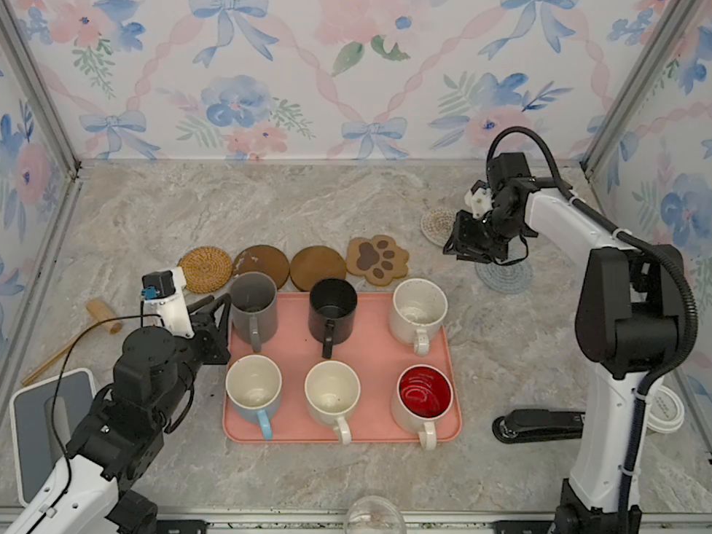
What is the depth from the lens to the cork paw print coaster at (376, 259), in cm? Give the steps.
Physical span ≈ 12.0 cm
Edges: (346, 259), (407, 259)
Span in pixels = 407 − 346 = 61 px
Focal length ≈ 540 px
Distance = focal length × physical span / span in pixels = 540 × 12.0 / 61 = 106.2 cm
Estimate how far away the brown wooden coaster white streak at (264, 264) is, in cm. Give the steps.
Physical span ≈ 11.3 cm
Edges: (237, 254), (291, 273)
Span in pixels = √((291 − 237)² + (273 − 254)²) = 57 px
Distance = focal length × physical span / span in pixels = 540 × 11.3 / 57 = 107.1 cm
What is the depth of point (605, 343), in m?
0.575
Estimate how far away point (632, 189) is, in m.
1.126
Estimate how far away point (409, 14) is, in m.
1.002
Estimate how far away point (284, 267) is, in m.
1.048
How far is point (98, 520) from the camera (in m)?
0.550
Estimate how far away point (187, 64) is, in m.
1.071
